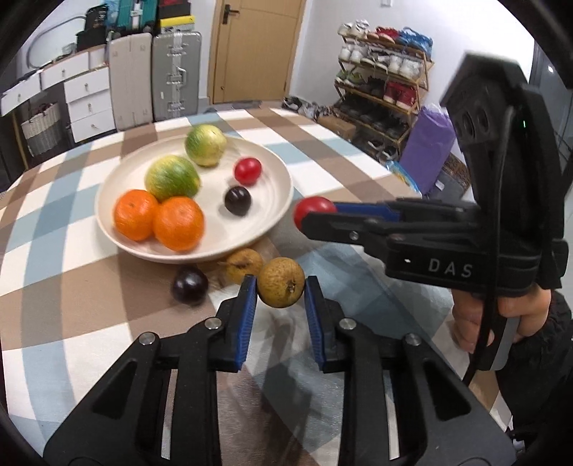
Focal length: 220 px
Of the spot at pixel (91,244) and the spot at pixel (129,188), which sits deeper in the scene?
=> spot at pixel (129,188)
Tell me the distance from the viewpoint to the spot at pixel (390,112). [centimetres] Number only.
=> 132.0
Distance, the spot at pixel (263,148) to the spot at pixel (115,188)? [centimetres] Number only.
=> 17.6
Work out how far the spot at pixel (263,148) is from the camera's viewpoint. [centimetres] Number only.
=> 25.2
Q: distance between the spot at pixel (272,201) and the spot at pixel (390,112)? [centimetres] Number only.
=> 159.1
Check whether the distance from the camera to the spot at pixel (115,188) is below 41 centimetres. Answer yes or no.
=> yes
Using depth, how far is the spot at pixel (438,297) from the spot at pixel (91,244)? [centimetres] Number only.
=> 33.7
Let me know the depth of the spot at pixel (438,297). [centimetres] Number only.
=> 16.7
